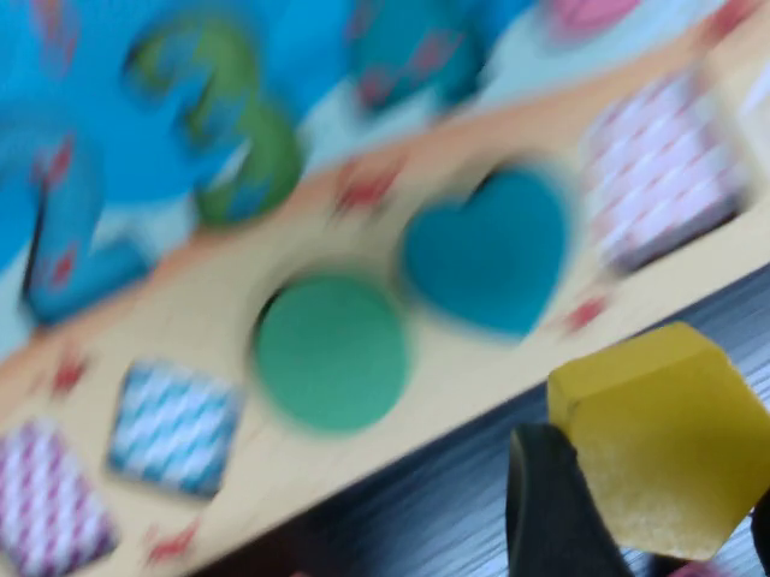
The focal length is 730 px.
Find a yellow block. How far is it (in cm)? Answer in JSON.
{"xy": [667, 427], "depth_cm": 11.2}
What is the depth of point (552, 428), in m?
0.110
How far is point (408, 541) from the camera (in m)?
0.175
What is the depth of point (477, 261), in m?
0.155
